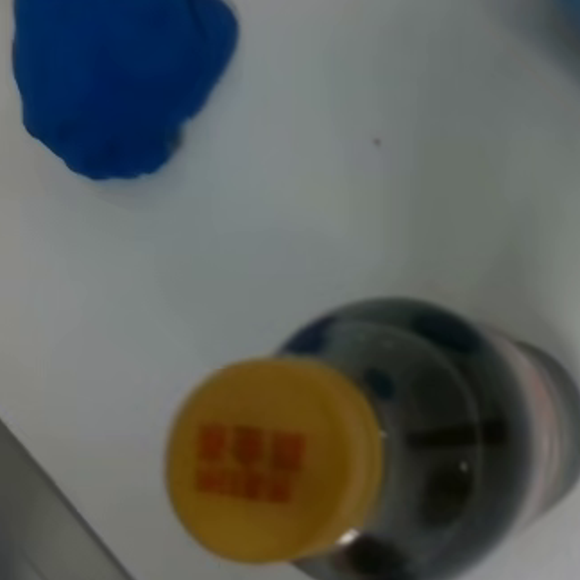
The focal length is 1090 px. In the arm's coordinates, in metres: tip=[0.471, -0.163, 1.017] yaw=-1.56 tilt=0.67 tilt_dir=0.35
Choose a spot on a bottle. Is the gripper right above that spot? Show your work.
Bottle: at (382, 468)
Spot straight below the gripper: (486, 490)
Offset right in the image ≈ -0.012 m
Offset up in the image ≈ 0.004 m
Image right, in the arm's axes = (cos(yaw), sin(yaw)) = (cos(-1.56), sin(-1.56)) = (0.011, -1.000)
Image up, in the arm's axes = (-sin(yaw), cos(yaw)) = (1.000, 0.011)
Move = offset right × image right + offset up × image up = -0.012 × (0.011, -1.000) + 0.004 × (1.000, 0.011) = (0.004, 0.012) m
Target = tip + move = (0.471, -0.163) + (0.004, 0.012) = (0.475, -0.151) m
Length of the move = √(0.004² + 0.012²) = 0.013 m
Lined up (within 0.02 m)? 0.013 < 0.02, so yes
